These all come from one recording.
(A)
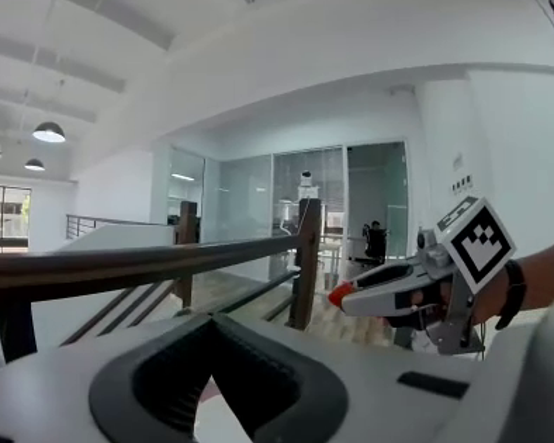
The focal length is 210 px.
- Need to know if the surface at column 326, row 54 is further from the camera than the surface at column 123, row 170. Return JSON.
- {"value": false}
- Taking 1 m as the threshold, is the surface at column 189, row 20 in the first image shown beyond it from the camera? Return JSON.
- {"value": true}
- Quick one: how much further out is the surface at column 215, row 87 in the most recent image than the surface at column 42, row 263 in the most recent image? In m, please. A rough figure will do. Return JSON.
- {"value_m": 1.8}
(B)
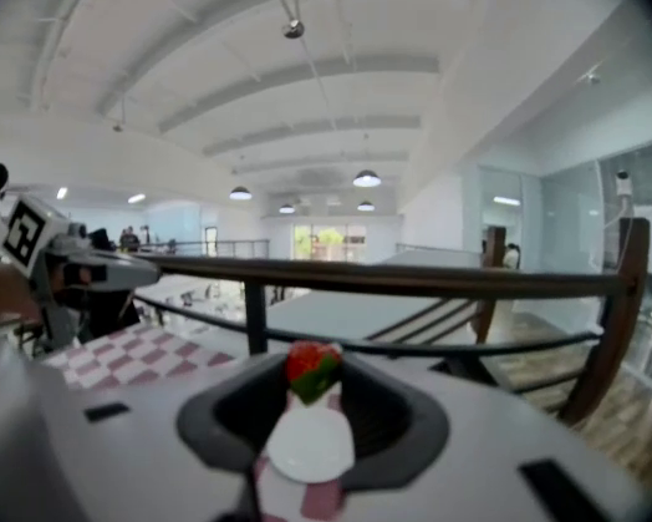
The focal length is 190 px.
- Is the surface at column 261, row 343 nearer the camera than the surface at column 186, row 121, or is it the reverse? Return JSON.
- {"value": "surface at column 261, row 343"}
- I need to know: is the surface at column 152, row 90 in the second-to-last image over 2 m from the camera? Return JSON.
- {"value": true}
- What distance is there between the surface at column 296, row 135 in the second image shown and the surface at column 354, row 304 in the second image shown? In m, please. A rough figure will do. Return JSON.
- {"value_m": 4.2}
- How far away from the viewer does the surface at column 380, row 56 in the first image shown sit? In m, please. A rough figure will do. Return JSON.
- {"value_m": 1.4}
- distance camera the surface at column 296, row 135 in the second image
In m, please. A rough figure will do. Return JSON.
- {"value_m": 4.1}
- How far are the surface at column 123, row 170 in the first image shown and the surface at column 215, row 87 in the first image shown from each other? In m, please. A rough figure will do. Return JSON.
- {"value_m": 2.7}
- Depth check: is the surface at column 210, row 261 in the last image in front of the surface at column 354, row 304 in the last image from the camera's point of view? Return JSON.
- {"value": true}
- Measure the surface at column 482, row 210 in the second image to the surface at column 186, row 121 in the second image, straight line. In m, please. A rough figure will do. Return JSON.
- {"value_m": 6.0}
